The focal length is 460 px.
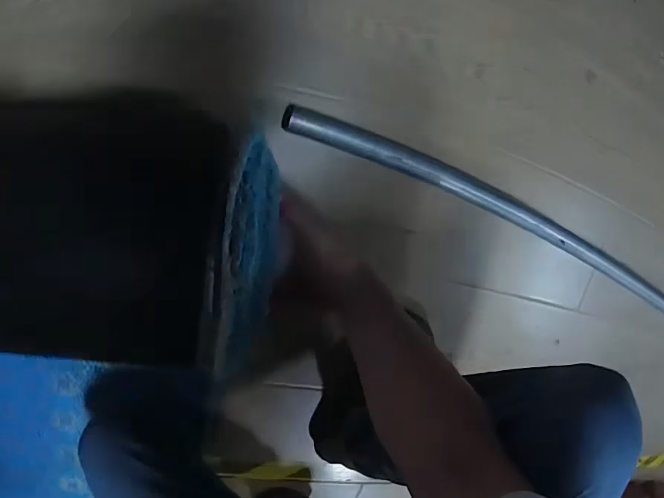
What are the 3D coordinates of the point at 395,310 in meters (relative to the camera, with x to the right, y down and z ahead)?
(0.057, 0.053, 0.402)

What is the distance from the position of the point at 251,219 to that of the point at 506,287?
0.51 m

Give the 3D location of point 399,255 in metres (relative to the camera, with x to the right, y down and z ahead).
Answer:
(0.096, 0.008, 0.648)

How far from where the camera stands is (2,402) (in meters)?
0.55

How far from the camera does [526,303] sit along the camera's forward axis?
0.71 m

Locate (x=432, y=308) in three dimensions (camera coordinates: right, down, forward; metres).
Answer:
(0.150, 0.084, 0.660)

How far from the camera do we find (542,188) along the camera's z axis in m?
0.62

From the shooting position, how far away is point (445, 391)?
360mm

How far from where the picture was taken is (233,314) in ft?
1.19

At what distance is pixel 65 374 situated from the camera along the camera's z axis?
55.6 centimetres

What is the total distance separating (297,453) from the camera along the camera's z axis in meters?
0.69

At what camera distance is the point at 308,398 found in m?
0.66

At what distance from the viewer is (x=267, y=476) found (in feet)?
2.25
